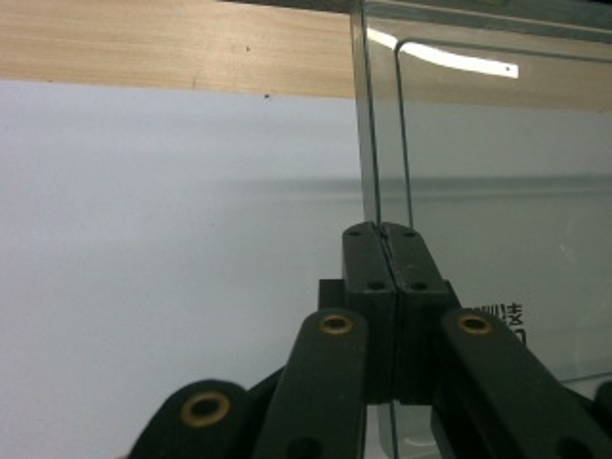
How far back from the lens is the spot at pixel (576, 197), in inches?
=> 7.3
dist the spot at pixel (576, 197) to the spot at pixel (404, 44), in inches?
=> 4.2
Is the spot at pixel (590, 56) in excess of 3 inches from the lens? Answer yes or no.
=> yes
How far into the scene is the spot at pixel (366, 335), counting from the camera, in inches?
=> 2.7
Depth comparison between the spot at pixel (414, 345) and the spot at pixel (318, 35): which is farther?
=> spot at pixel (318, 35)
